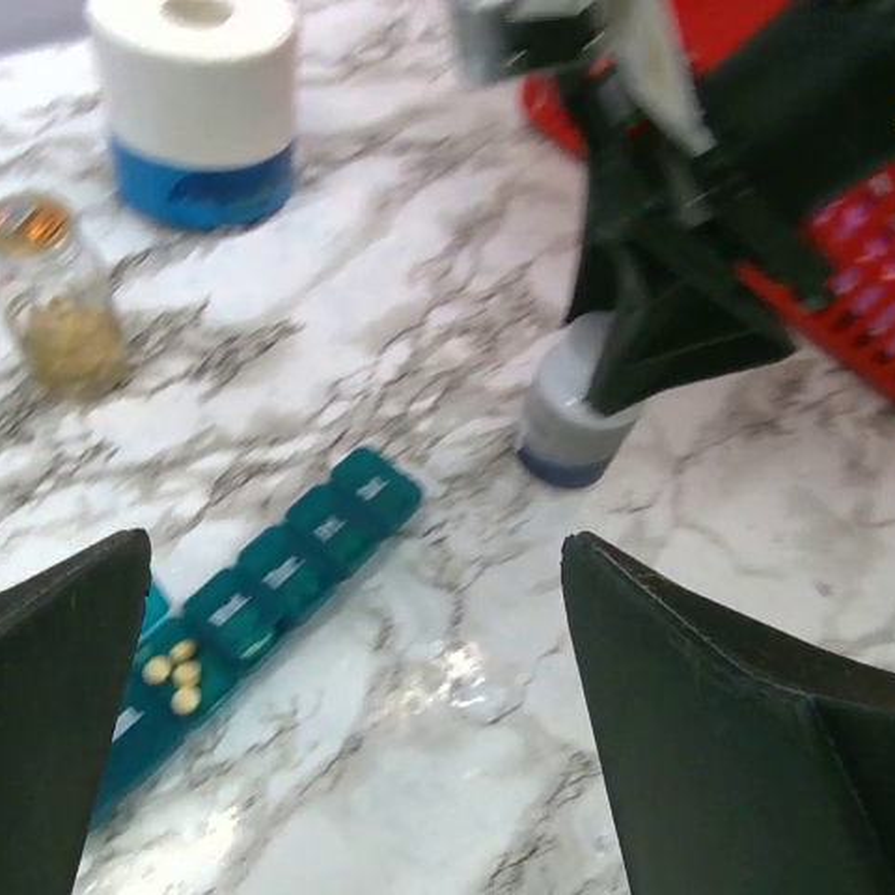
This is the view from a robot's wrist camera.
Taking the pill organizer @ (200, 653) as the fixed target, in which direction, right or left, must the bottle @ (51, 284) travel within the frame?
=> right
Does the bottle @ (51, 284) come in narrower than 0.9 inches? Answer yes or no.
=> no
Toward the pill organizer @ (200, 653) in the image: is the bottle @ (51, 284) moved up or down?
=> down
